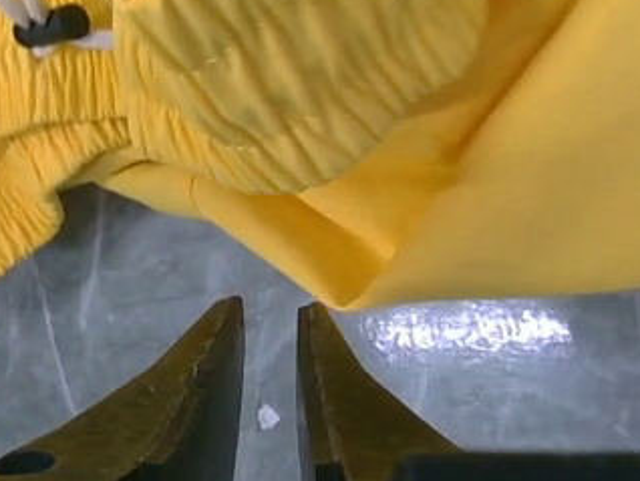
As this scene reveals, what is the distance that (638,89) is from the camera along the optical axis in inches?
5.34

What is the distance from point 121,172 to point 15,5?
0.05m

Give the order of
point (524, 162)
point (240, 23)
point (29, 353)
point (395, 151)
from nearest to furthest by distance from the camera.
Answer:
point (240, 23) < point (524, 162) < point (395, 151) < point (29, 353)

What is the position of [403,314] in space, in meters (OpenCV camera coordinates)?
(0.024, 0.021, 0.226)

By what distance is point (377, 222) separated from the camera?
18.4 centimetres

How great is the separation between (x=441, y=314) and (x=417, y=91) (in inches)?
4.09

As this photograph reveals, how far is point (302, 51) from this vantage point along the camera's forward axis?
0.12 metres

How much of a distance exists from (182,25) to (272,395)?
165 mm

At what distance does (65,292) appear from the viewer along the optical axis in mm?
289

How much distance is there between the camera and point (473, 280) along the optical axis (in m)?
0.16

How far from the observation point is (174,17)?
10.5 cm

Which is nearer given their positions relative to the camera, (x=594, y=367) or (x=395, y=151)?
(x=395, y=151)

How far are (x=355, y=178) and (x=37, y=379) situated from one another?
18.2cm

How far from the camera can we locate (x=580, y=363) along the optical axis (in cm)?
20.5

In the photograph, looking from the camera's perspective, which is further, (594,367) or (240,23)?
(594,367)

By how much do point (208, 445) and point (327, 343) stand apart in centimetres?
2.8

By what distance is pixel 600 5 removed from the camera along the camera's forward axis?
134 mm

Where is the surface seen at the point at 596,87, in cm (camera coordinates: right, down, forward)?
(4.8, -2.6, 13.7)

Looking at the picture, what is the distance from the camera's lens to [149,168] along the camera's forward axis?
0.717 ft

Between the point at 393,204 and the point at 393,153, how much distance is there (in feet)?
0.04

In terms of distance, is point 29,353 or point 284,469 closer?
point 284,469

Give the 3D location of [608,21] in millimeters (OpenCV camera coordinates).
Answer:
(49, -37, 134)

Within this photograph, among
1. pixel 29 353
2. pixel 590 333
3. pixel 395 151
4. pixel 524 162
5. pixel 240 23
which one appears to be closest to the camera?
pixel 240 23
